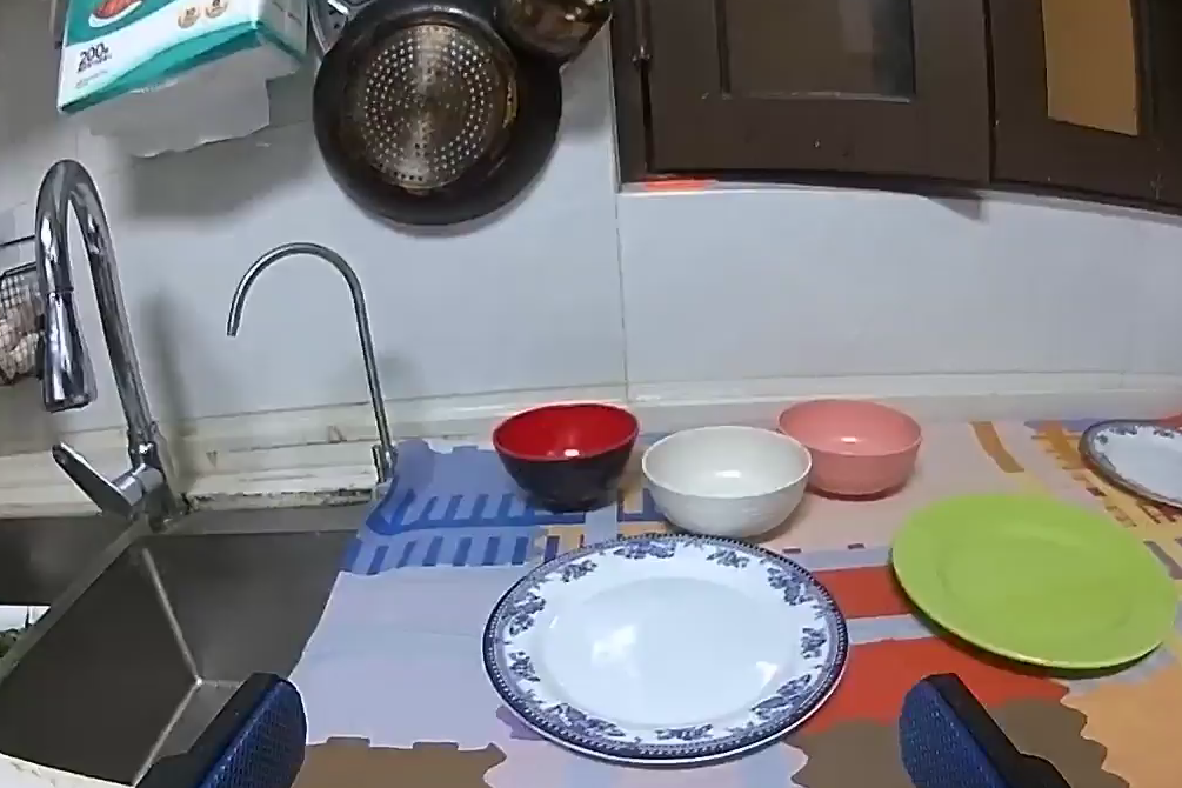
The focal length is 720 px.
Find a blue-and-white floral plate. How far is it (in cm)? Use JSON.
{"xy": [672, 647], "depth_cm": 42.9}
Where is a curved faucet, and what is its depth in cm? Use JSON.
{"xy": [293, 248], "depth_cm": 51.7}
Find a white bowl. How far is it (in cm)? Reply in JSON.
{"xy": [699, 472], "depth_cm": 59.3}
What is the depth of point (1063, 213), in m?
0.612
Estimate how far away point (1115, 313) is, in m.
0.655
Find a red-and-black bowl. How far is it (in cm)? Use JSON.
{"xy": [574, 466], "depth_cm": 54.8}
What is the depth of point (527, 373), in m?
0.703
